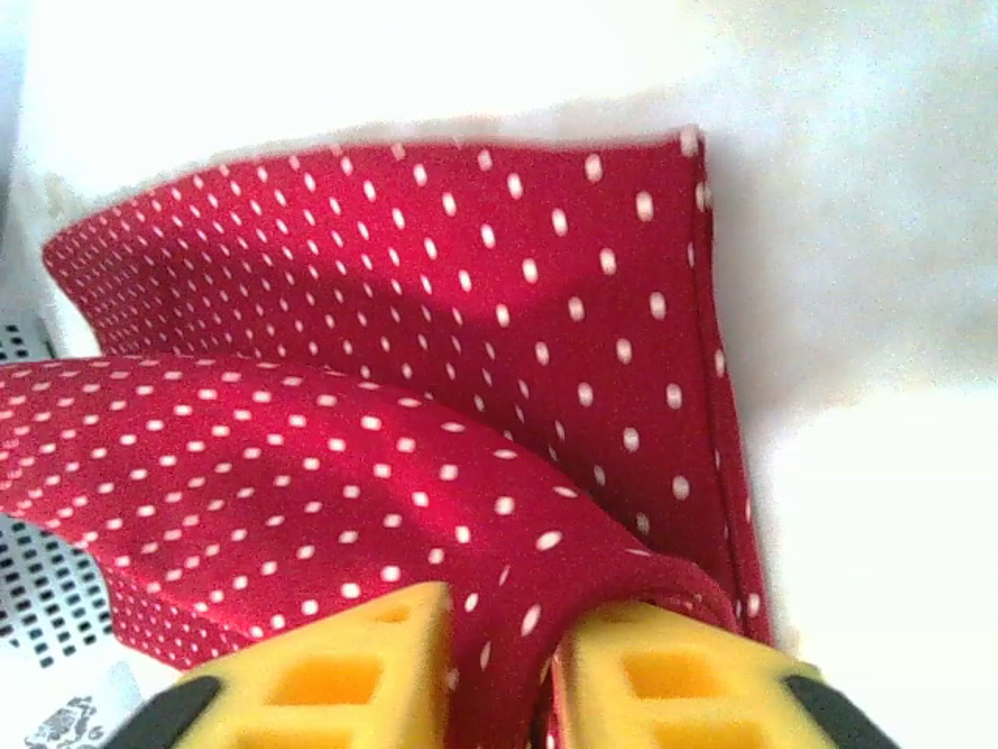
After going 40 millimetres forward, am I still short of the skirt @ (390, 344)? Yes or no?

Yes.

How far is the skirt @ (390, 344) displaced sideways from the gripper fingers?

It's 3.2 centimetres to the left.

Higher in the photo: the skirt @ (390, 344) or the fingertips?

The skirt @ (390, 344) is higher in the photo.

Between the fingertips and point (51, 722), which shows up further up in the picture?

In the picture, the fingertips appear further up.

